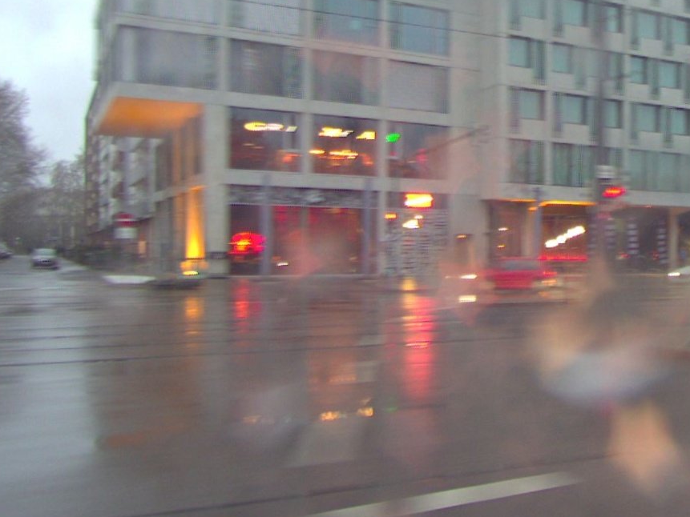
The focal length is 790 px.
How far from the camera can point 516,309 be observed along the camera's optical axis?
15.0 m

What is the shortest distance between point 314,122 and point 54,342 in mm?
15999

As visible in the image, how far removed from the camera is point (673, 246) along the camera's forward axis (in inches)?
1961

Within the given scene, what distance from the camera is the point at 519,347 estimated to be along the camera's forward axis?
14.9 meters

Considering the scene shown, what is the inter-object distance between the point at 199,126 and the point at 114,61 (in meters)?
6.43

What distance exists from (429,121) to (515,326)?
1180 inches

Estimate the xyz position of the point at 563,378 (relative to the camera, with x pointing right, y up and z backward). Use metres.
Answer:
(4.19, -2.20, -14.67)

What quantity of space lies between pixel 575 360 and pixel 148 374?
79.2 feet

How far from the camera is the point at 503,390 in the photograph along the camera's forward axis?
14754 mm

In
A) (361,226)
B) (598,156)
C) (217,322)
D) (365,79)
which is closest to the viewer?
(598,156)

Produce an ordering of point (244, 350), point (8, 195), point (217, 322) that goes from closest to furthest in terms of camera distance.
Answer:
point (244, 350), point (8, 195), point (217, 322)

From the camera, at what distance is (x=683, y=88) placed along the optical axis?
48.2 metres

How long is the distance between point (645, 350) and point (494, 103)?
34.6 metres

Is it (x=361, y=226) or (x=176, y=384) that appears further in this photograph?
(x=361, y=226)

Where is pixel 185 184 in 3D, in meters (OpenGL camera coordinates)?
(-8.35, 3.83, -44.25)

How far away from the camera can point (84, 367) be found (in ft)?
114

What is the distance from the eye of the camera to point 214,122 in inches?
1566

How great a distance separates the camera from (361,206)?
3916cm

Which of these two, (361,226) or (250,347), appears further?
(361,226)

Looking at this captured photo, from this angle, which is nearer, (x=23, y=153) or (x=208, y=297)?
(x=23, y=153)

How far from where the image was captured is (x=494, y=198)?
1793 inches

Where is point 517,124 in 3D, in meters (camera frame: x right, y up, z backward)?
(9.73, 7.29, -43.43)

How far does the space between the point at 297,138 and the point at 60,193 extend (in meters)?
11.9
